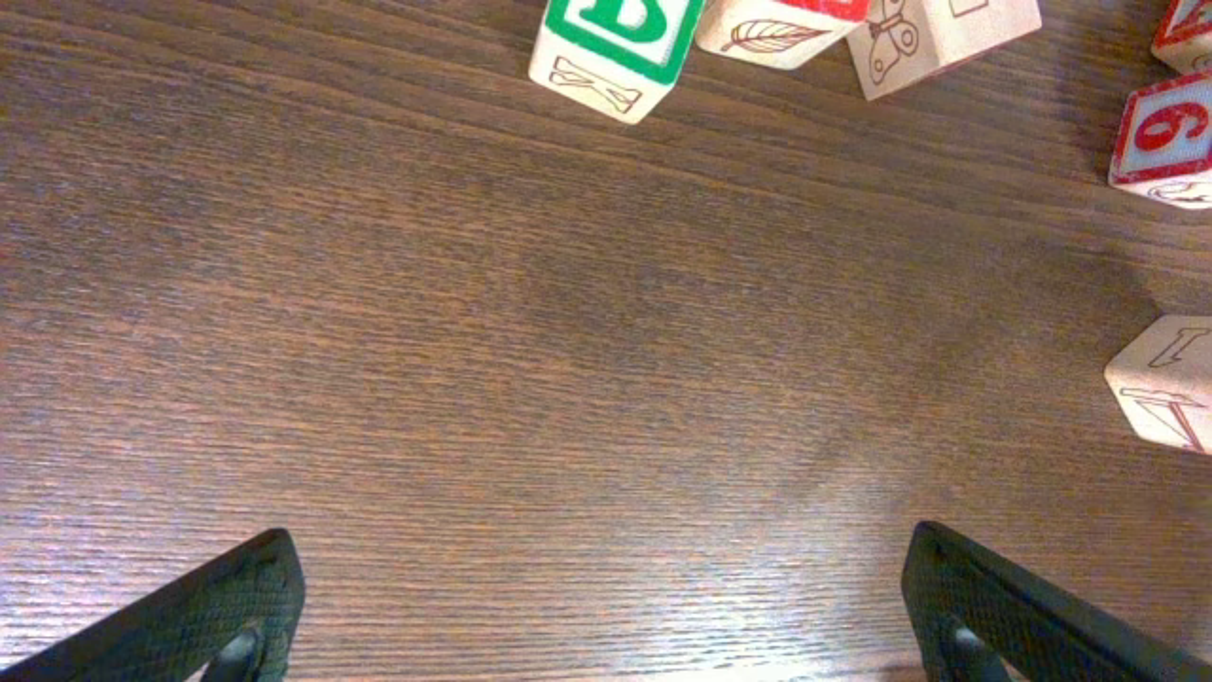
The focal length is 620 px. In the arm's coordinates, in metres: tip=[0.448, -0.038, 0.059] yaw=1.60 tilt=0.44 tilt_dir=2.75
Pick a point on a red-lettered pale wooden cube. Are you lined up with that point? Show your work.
Red-lettered pale wooden cube: at (1163, 143)
Where the gripper would land: (556, 458)
Error right in the picture ≈ 0.172 m
Error up in the picture ≈ 0.087 m
Picture right, in the arm's axes = (cos(yaw), sin(yaw)) = (cos(1.60), sin(1.60)) = (-0.029, 1.000)
Picture up, in the arm's axes = (-sin(yaw), cos(yaw)) = (-1.000, -0.029)
Move = error right × picture right + error up × picture up = 0.172 × (-0.029, 1.000) + 0.087 × (-1.000, -0.029) = (-0.092, 0.169) m
New position = tip + move = (0.448, -0.038) + (-0.092, 0.169) = (0.356, 0.131) m
Distance to move = √((-0.092)² + 0.169²) = 0.192 m
Lined up (within 0.02 m)? 0.192 ≥ 0.02, so no
